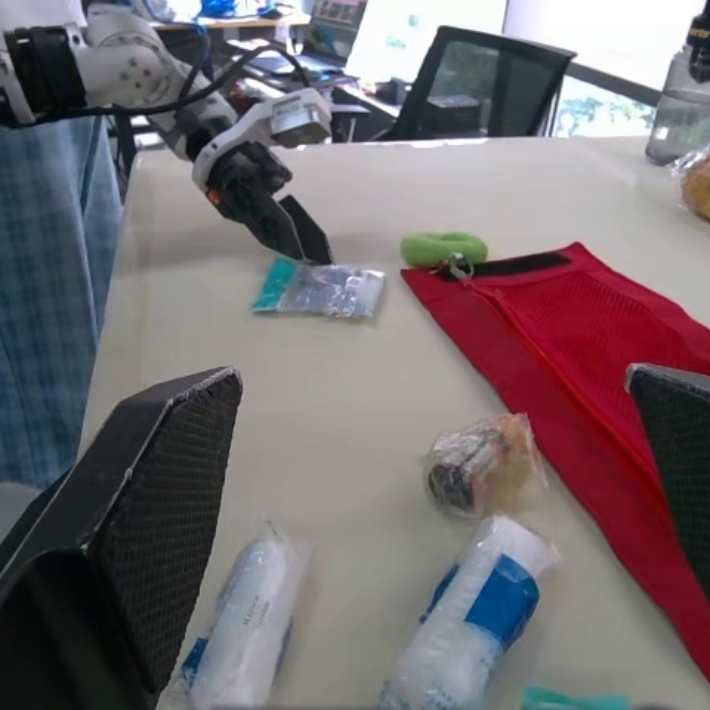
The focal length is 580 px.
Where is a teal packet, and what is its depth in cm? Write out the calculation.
Position in the image: (339, 292)
Endpoints: (263, 285), (381, 292)
Size in pixels = √((381 - 263)² + (292 - 285)²) = 118 px
True size ≈ 9.4 cm
Distance from the camera = focal length · true size / size in pixels = 580 · 9.4 / 118 = 46.2 cm
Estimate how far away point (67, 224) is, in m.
0.721
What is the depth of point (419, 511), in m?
0.290
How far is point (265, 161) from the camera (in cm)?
44.9
